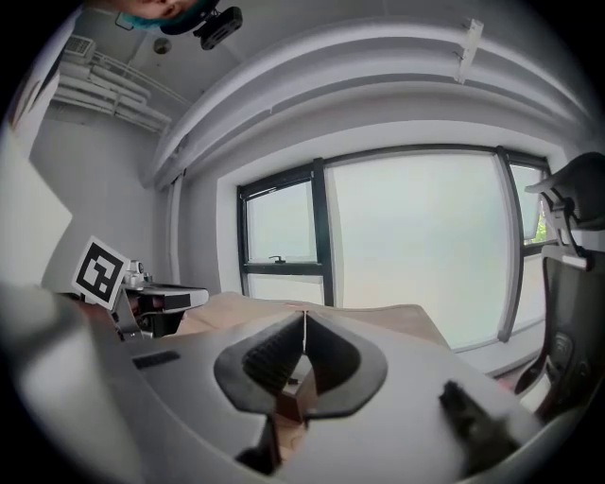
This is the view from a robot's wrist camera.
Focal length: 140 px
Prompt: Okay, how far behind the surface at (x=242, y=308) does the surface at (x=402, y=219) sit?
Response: approximately 15.1 centimeters

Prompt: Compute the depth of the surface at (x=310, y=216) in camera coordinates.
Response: approximately 120.4 centimeters

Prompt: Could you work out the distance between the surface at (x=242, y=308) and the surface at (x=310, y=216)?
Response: approximately 86.1 centimeters

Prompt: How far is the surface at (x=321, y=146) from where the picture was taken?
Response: approximately 91.2 centimeters

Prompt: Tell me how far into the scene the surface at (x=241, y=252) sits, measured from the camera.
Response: approximately 140.9 centimeters

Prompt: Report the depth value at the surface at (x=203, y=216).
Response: approximately 128.1 centimeters

